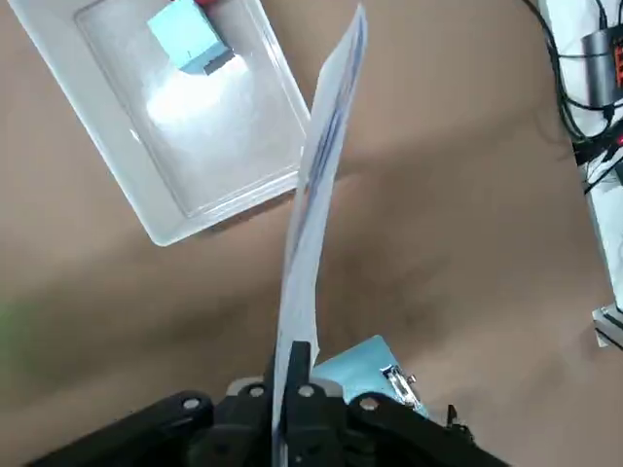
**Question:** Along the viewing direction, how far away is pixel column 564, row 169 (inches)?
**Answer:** 21.7

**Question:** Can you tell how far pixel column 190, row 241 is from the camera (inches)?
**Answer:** 22.5

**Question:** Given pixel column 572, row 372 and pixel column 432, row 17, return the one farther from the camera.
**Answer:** pixel column 572, row 372

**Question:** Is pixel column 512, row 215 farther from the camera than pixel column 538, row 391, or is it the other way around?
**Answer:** pixel column 538, row 391

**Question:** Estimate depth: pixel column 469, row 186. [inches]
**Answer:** 21.9

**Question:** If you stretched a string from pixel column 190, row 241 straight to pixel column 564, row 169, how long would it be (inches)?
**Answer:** 22.3

